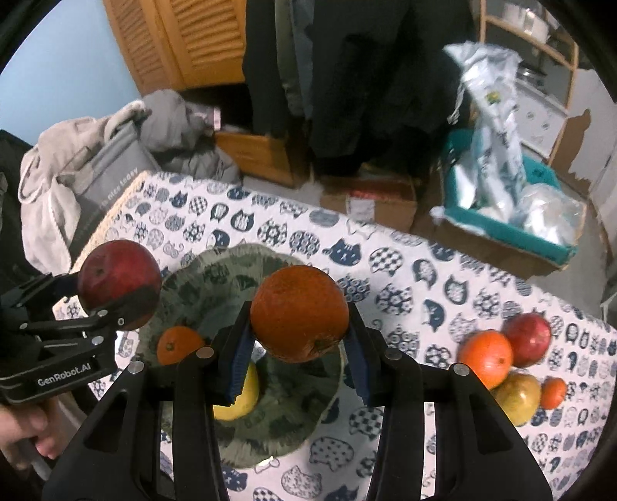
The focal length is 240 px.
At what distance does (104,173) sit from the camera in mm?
378

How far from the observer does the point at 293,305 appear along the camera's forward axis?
0.093 m

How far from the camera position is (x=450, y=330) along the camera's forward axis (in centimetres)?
21.8

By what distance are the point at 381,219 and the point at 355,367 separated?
22.86 inches

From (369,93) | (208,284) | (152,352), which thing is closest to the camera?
(152,352)

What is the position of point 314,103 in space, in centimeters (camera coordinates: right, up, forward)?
(3.1, 28.4, 39.9)

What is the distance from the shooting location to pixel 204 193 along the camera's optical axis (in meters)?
0.377

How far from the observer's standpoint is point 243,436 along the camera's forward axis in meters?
0.196

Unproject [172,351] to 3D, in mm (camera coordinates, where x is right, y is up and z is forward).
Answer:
(-133, -108, 211)

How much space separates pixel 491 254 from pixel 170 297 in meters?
0.566

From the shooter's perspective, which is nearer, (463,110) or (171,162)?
(463,110)

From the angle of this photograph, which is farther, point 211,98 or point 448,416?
point 211,98

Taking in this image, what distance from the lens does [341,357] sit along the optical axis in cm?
21.9

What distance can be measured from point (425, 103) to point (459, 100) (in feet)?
0.342

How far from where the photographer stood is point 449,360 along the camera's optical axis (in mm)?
201

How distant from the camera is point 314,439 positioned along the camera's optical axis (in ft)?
0.570

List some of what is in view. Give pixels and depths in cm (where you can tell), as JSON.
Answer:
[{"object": "orange", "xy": [298, 314], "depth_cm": 9.1}, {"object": "yellow fruit", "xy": [240, 397]}, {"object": "cat-print counter", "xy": [424, 270], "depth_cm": 24.3}, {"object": "green plate", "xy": [215, 270], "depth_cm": 31.7}]

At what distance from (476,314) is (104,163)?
71.1 centimetres
